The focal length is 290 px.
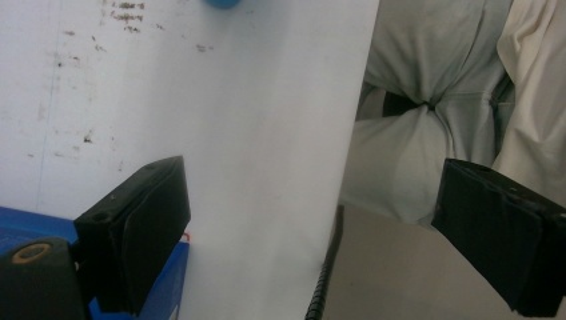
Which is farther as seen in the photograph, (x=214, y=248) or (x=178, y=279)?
(x=214, y=248)

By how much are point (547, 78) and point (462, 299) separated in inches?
37.44

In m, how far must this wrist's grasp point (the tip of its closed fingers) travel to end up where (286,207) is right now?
0.185

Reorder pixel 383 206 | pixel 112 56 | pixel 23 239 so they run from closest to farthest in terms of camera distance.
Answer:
1. pixel 23 239
2. pixel 112 56
3. pixel 383 206

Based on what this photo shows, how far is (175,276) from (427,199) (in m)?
0.348

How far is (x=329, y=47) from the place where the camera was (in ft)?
0.930

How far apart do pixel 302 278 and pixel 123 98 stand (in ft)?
0.836

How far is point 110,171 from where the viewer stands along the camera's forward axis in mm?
287

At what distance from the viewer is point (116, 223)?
61mm

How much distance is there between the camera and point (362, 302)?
3.233ft

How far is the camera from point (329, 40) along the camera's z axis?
28.3cm

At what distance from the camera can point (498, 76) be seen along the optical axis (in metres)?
0.367

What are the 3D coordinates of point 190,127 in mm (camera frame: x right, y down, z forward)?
(-92, -33, 286)

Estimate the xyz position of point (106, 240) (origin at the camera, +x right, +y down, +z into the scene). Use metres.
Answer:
(-0.037, 0.017, 0.060)

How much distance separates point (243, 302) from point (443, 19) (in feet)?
1.436

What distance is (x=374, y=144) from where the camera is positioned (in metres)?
0.431

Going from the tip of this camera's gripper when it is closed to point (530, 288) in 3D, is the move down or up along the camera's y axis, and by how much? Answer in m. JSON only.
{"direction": "down", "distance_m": 0.021}

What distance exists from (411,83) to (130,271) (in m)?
0.475

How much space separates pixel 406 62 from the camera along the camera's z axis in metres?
0.427

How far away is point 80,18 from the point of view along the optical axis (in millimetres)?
275

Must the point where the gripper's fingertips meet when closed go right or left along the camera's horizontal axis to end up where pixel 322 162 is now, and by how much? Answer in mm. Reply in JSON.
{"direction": "right", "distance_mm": 29}

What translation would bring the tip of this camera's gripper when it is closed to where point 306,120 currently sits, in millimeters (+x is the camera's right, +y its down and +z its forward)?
(13, -47, 174)

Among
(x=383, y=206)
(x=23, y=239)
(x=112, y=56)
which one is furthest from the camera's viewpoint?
(x=383, y=206)

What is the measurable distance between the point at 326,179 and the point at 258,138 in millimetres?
80

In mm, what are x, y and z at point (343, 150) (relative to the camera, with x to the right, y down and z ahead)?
(60, -11, 291)

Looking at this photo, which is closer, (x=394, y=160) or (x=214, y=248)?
(x=214, y=248)

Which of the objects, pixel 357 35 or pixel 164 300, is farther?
pixel 357 35
